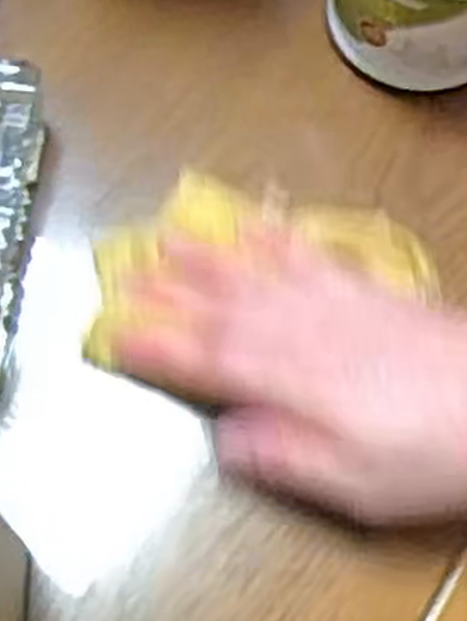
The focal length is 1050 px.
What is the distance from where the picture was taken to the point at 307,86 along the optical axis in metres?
0.52

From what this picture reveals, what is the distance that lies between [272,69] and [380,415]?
7.80 inches

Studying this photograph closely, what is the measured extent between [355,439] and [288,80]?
197 millimetres

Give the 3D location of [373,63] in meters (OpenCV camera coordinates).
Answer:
(0.068, -0.120, 0.509)

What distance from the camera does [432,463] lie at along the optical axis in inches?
15.58

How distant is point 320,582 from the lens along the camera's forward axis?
44.0 centimetres

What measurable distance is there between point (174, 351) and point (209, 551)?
81mm

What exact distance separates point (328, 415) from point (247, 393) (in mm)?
34

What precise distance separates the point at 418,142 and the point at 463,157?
0.87 inches

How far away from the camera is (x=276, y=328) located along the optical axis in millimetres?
435

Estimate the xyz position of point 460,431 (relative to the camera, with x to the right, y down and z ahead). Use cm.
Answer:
(7.9, 4.1, 39.1)

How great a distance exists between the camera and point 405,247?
1.531 feet

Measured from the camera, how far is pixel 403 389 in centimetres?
40.6

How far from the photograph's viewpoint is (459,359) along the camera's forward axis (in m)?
0.41

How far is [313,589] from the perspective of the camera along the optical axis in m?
0.44

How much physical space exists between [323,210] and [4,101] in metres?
0.15

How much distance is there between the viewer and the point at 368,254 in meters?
0.46

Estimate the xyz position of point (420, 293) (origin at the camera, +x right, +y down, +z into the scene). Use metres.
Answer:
(0.077, -0.008, 0.450)
